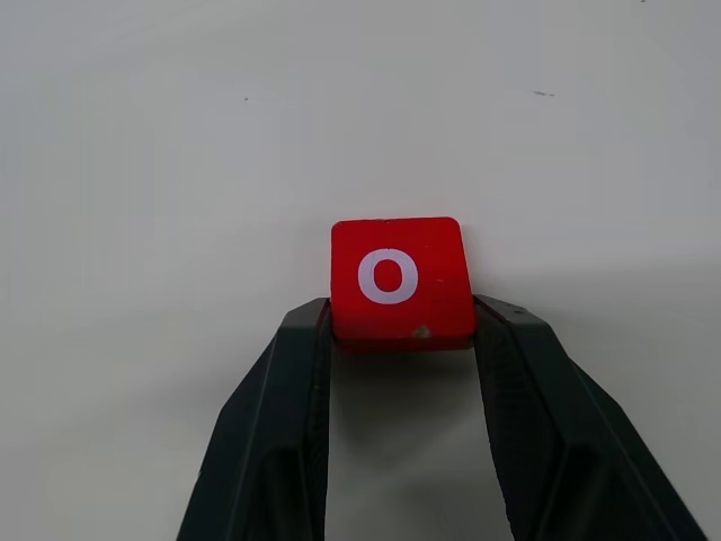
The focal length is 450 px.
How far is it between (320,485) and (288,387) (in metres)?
0.017

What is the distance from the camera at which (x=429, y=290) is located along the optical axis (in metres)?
0.094

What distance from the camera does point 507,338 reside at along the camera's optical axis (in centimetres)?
7.5

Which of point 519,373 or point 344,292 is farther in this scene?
point 344,292

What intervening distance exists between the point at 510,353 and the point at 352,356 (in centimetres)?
4.6

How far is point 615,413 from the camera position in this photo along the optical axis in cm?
6.3

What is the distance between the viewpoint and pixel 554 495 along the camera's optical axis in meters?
0.063

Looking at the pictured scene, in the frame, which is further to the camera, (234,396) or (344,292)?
(344,292)

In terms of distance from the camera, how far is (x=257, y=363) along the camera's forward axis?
7.2 centimetres

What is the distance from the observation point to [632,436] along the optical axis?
0.062 m

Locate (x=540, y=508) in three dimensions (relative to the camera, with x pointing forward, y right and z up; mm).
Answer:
(65, 27, -35)

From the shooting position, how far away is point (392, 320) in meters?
0.092

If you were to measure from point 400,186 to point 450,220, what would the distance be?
0.089 ft

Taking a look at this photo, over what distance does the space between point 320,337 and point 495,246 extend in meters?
0.061

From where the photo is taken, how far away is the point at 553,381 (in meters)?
0.066

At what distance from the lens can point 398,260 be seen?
97 mm

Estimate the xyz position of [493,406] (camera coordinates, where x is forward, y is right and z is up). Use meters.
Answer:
(0.080, 0.025, -0.025)

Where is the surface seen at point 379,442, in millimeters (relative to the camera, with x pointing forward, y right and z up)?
(97, 5, -38)

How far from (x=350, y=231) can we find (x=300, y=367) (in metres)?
0.041

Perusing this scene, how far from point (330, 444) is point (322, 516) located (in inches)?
0.99
